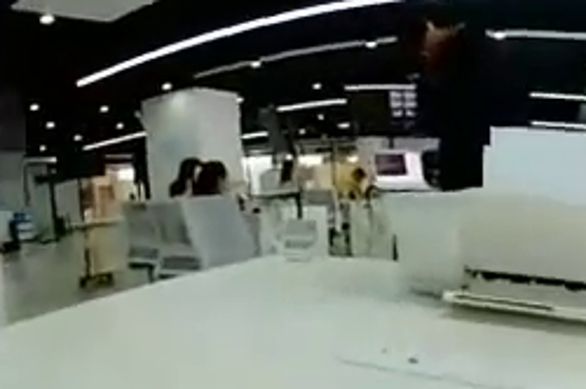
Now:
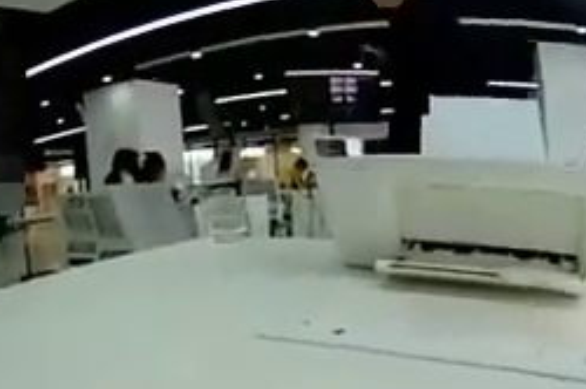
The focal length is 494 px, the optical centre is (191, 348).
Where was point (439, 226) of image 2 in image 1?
[499, 257]
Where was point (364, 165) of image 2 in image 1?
[431, 201]
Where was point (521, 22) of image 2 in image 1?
[573, 34]
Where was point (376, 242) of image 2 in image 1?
[442, 272]
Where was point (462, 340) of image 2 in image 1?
[517, 372]
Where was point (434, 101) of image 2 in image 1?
[495, 133]
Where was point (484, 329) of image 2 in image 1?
[535, 361]
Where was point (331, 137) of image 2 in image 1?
[391, 151]
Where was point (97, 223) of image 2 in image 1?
[161, 231]
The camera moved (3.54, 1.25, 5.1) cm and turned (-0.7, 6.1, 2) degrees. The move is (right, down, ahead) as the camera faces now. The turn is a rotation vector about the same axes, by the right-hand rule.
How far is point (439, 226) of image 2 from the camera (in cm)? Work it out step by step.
In image 1: (499, 257)
Lens distortion: too large to triangulate
Estimated depth ≈ 56.1 cm
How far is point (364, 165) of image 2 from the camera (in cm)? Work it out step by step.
In image 1: (431, 201)
Lens distortion: too large to triangulate
Estimated depth ≈ 54.7 cm
